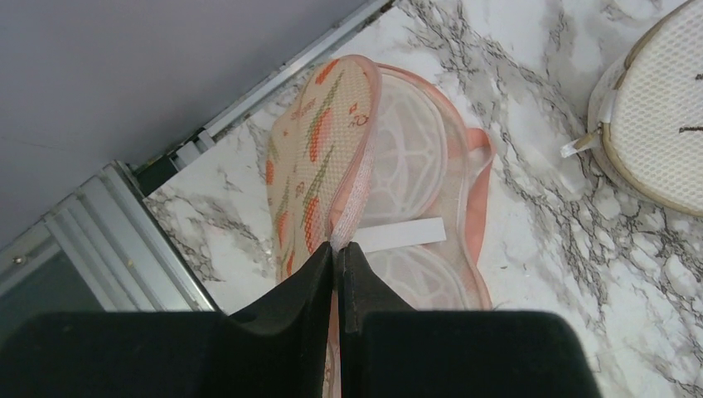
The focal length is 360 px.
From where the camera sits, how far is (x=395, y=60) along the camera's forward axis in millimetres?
364

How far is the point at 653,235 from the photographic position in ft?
1.109

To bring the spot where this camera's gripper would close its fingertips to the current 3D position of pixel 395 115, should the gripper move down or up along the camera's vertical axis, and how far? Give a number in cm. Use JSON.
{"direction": "up", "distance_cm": 10.3}

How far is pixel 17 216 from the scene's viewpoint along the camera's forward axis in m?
0.339

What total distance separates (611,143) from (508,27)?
164 millimetres

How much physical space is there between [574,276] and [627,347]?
79 mm

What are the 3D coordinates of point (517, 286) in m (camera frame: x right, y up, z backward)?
(0.155, -0.079, -0.339)

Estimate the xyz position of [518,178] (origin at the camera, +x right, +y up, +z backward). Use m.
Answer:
(0.159, 0.024, -0.348)

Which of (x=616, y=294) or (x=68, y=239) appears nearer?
(x=616, y=294)

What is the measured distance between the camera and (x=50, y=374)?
0.030m

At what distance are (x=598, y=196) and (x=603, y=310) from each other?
0.108 m

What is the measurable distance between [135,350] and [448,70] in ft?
1.241

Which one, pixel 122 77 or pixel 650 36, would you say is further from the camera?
pixel 122 77

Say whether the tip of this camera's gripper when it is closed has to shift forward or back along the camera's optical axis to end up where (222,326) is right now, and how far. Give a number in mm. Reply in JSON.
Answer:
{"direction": "back", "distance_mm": 117}

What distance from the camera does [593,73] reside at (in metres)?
0.354

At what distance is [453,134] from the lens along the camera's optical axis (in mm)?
343

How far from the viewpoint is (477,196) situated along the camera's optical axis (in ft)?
1.133

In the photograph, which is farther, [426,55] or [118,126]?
[426,55]

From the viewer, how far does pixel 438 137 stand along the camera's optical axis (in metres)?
0.341

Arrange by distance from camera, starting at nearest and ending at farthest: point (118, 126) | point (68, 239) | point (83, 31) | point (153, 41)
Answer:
point (83, 31) < point (153, 41) < point (118, 126) < point (68, 239)

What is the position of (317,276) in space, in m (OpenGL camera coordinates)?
(-0.010, -0.021, -0.102)

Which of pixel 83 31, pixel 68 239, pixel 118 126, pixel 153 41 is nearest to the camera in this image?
pixel 83 31

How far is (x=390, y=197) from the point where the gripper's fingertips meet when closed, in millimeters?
198

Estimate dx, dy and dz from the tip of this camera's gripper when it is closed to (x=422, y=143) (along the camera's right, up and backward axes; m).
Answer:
(0.072, 0.076, -0.193)

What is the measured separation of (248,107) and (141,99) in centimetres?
9.6

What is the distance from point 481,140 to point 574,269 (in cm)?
15.1

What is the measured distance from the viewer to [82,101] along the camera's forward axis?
0.908ft
